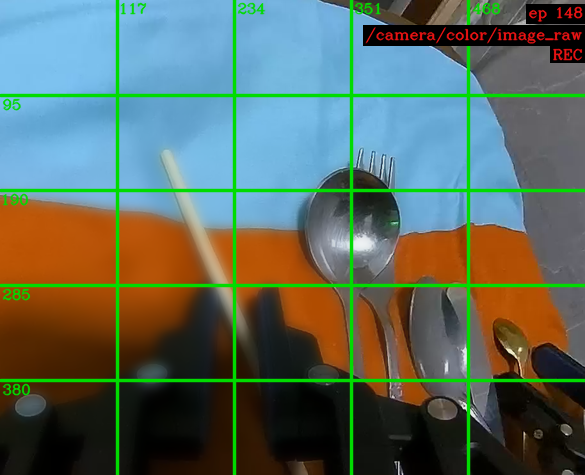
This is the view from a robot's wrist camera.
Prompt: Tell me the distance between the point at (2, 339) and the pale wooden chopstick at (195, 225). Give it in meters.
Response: approximately 0.072 m

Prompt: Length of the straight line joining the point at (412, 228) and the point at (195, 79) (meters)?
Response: approximately 0.122 m

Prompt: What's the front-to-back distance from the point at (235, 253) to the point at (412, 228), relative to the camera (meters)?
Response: approximately 0.052 m

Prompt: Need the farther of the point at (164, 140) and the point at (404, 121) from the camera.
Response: the point at (404, 121)

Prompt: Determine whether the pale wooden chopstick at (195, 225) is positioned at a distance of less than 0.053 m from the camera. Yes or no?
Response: no

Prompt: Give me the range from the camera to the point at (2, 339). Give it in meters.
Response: approximately 0.082 m

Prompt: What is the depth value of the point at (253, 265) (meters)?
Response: approximately 0.135 m

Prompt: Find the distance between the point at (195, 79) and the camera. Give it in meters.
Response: approximately 0.150 m

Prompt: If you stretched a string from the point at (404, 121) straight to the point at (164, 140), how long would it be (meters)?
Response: approximately 0.136 m

